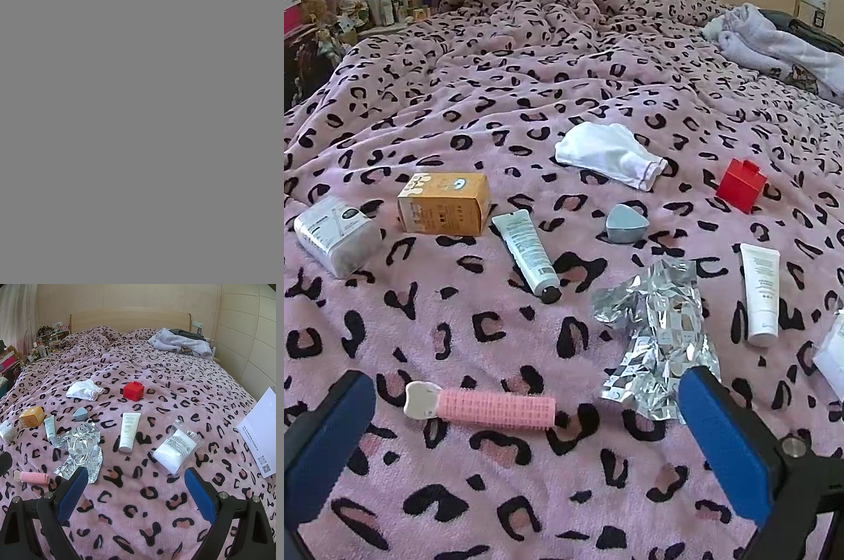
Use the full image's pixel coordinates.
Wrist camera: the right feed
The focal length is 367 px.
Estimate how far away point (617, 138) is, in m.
0.408
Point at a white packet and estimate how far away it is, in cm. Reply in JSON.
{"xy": [336, 236], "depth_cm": 30.5}
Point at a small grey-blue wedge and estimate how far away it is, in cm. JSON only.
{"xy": [626, 224], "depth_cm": 34.4}
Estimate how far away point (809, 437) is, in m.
0.219
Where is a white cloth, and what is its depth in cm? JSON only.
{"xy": [610, 153], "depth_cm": 39.0}
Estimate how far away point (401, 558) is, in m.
0.167
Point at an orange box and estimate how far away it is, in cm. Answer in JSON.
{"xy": [443, 203], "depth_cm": 33.1}
